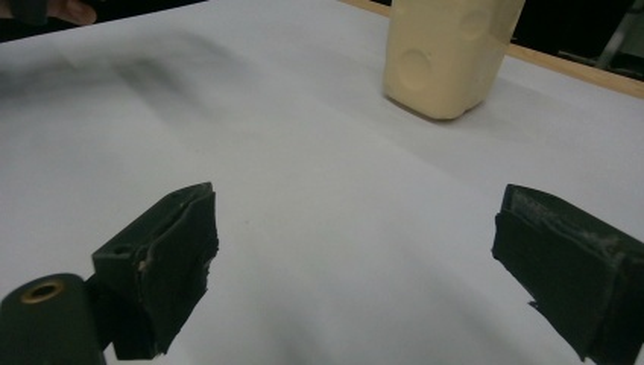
Where along the depth axis is the point at (623, 190), counting from the camera?

~22.8 centimeters

How much extra distance from the camera does the point at (293, 75) have compared with the point at (380, 160)?

~10.1 centimeters

Find the distance between the point at (234, 66) and the camera.

~36.9 centimeters

